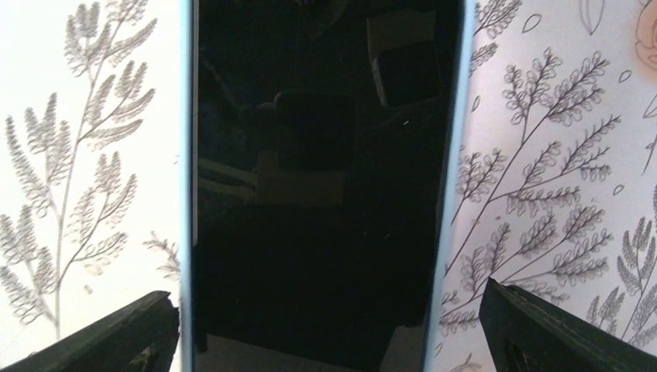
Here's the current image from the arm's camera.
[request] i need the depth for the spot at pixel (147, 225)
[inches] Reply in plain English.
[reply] The spot at pixel (147, 225) sits 3.9 in from the camera.
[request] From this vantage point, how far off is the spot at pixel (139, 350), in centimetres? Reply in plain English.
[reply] The range from the camera to the spot at pixel (139, 350) is 7.9 cm.
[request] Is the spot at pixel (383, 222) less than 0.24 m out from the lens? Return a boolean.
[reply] true
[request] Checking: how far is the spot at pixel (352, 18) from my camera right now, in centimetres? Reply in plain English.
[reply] Along the camera's viewing axis, the spot at pixel (352, 18) is 9.2 cm out.
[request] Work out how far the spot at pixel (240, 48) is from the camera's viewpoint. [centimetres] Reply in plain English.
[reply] The spot at pixel (240, 48) appears at a camera distance of 9.2 cm.
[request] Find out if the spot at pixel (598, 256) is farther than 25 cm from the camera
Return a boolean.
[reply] false
